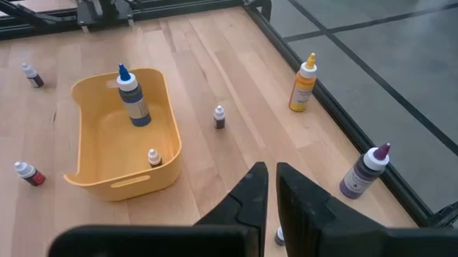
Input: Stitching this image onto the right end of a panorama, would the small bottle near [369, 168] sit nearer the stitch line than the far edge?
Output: No
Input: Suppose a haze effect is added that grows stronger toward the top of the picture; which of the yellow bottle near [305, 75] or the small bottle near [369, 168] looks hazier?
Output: The yellow bottle
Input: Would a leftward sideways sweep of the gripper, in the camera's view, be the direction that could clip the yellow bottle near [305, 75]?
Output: No
